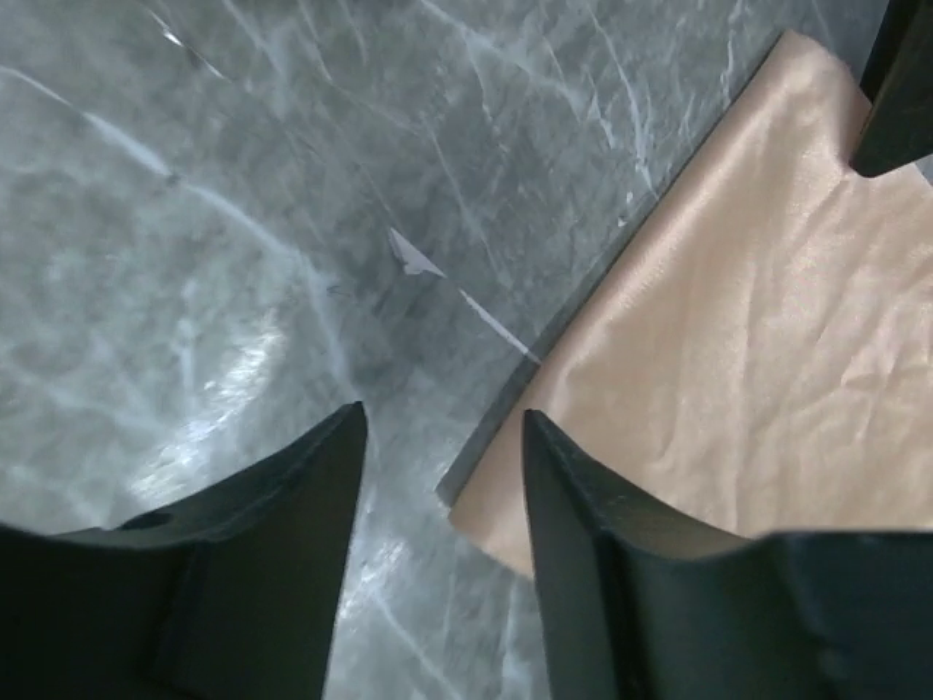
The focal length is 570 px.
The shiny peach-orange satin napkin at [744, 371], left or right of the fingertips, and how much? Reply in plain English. Lining my fingers up with the shiny peach-orange satin napkin at [744, 371] takes a sideways move of 13.5 cm right.
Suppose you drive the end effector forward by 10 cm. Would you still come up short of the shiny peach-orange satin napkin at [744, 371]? no
